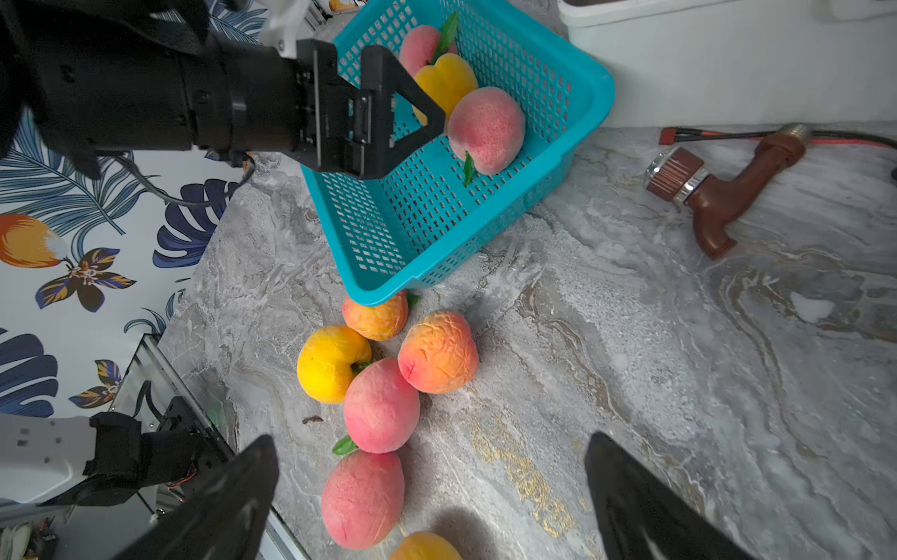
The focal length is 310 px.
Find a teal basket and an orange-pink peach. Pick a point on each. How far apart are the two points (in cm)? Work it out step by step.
Teal basket: pixel (406, 224), depth ≈ 40.4 cm
Orange-pink peach: pixel (437, 354), depth ≈ 27.0 cm
Offset across the image ≈ 13.0 cm
Depth offset = 40.4 - 27.0 = 13.4 cm
Total distance = √(offset across the image² + depth offset²) = √(13.0² + 13.4²) = 18.7 cm
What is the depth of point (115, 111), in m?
0.15
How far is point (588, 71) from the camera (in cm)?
23.1
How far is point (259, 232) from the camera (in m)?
0.56
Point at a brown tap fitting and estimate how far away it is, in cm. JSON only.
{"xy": [680, 181], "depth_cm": 25.0}
